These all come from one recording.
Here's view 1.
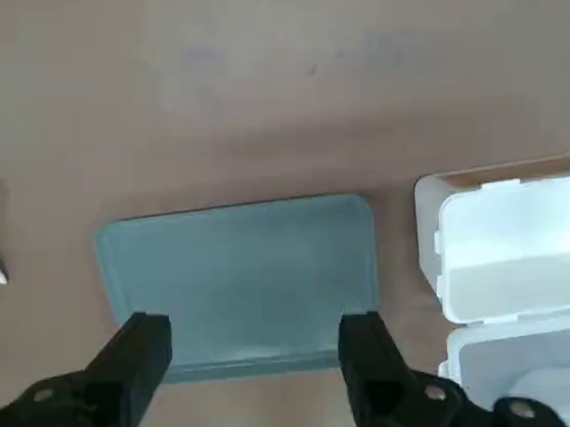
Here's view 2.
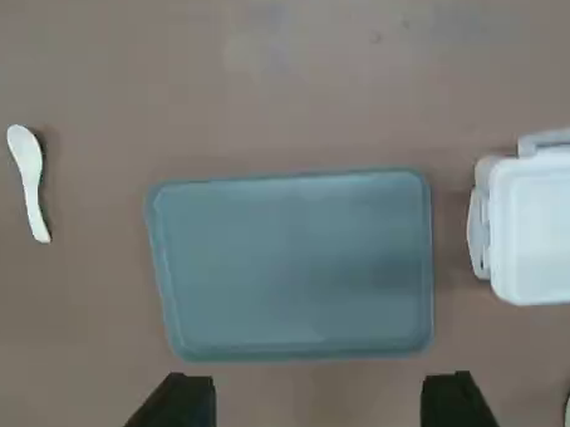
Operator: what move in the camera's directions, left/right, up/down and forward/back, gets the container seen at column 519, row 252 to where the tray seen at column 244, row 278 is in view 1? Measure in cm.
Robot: left: 35.6 cm, down: 3.5 cm, forward: 1.2 cm
